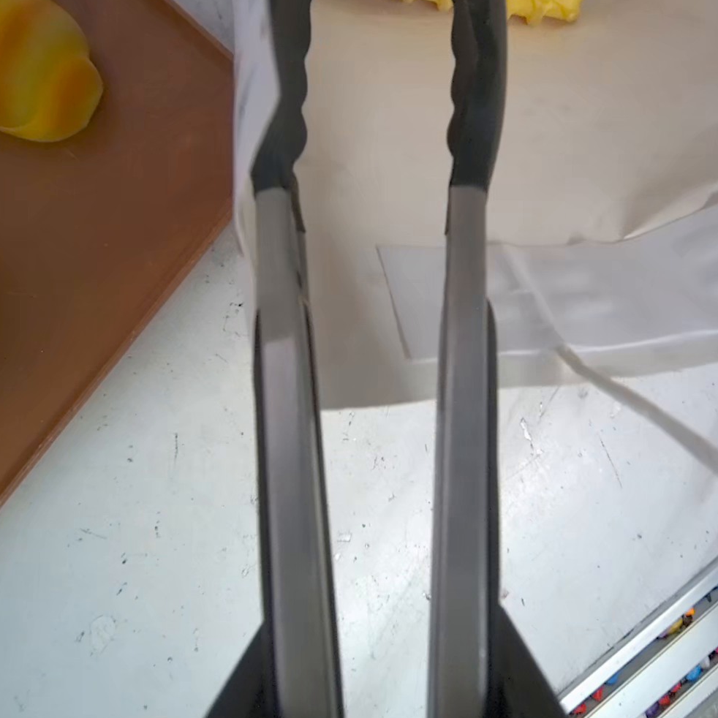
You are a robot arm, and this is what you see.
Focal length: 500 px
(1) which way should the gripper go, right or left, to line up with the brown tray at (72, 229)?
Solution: left
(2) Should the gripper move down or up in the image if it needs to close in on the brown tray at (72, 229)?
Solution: up
